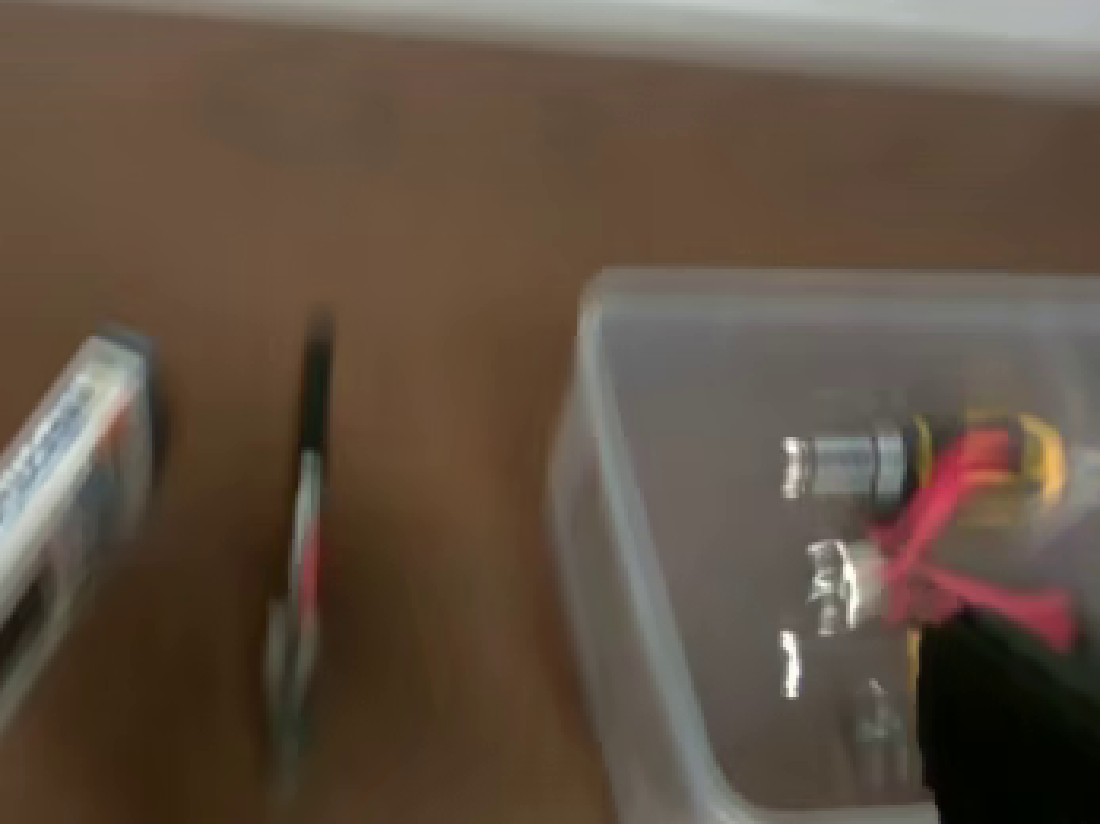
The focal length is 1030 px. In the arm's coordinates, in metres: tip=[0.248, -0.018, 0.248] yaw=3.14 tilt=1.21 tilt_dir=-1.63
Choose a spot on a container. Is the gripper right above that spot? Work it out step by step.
Container: at (629, 584)
Going straight down, the gripper lands: below the picture
Offset right in the picture ≈ 0.092 m
Offset up in the picture ≈ 0.101 m
Picture right, in the arm's axes = (cos(yaw), sin(yaw)) = (cos(3.14), sin(3.14)) = (-1.000, 0.002)
Picture up, in the arm's axes = (-sin(yaw), cos(yaw)) = (-0.002, -1.000)
Move = offset right × picture right + offset up × picture up = 0.092 × (-1.000, 0.002) + 0.101 × (-0.002, -1.000) = (-0.092, -0.101) m
Target = tip + move = (0.248, -0.018) + (-0.092, -0.101) = (0.156, -0.119) m
Length of the move = √((-0.092)² + (-0.101)²) = 0.137 m
Lined up (within 0.02 m)? 0.137 ≥ 0.02, so no
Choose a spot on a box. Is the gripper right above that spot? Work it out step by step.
Box: at (4, 568)
Going straight down, the gripper lands: below the picture
Offset right in the picture ≈ -0.085 m
Offset up in the picture ≈ 0.101 m
Picture right, in the arm's axes = (cos(yaw), sin(yaw)) = (cos(3.14), sin(3.14)) = (-1.000, 0.002)
Picture up, in the arm's axes = (-sin(yaw), cos(yaw)) = (-0.002, -1.000)
Move = offset right × picture right + offset up × picture up = -0.085 × (-1.000, 0.002) + 0.101 × (-0.002, -1.000) = (0.085, -0.101) m
Target = tip + move = (0.248, -0.018) + (0.085, -0.101) = (0.333, -0.119) m
Length of the move = √(0.085² + (-0.101)²) = 0.132 m
Lined up (within 0.02 m)? 0.132 ≥ 0.02, so no
